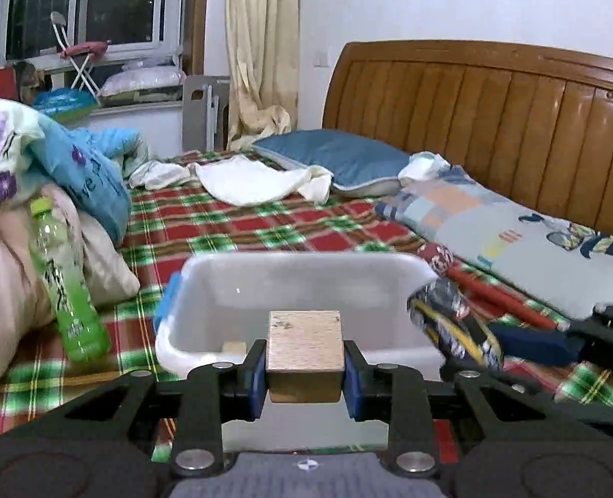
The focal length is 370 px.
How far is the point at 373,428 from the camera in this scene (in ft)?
1.051

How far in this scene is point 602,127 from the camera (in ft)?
2.277

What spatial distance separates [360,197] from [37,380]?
900 mm

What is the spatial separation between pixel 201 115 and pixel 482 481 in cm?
220.1

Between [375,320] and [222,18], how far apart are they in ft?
6.561

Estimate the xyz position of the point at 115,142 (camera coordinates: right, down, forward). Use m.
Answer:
(-0.632, -0.359, 1.087)

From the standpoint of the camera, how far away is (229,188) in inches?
40.74

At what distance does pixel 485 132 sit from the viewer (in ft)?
3.313

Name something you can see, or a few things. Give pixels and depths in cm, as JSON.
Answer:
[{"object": "plaid bed cover", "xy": [214, 219], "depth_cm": 86.6}, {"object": "toy car", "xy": [452, 322], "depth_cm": 16.9}, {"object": "white container", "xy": [199, 310], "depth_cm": 37.7}, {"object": "wooden block", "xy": [304, 355], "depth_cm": 12.7}, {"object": "green bottle", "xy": [67, 280], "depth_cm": 37.8}]

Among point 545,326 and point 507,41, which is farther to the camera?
point 507,41

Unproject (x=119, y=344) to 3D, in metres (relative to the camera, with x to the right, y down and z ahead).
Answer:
(-0.250, 0.126, 0.442)

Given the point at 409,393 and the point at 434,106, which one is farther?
the point at 434,106

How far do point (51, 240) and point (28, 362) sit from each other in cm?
16.9

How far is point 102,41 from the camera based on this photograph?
1.996m

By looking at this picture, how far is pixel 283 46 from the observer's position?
1.970 m

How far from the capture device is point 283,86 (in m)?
2.070

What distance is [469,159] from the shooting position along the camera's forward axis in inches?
42.16
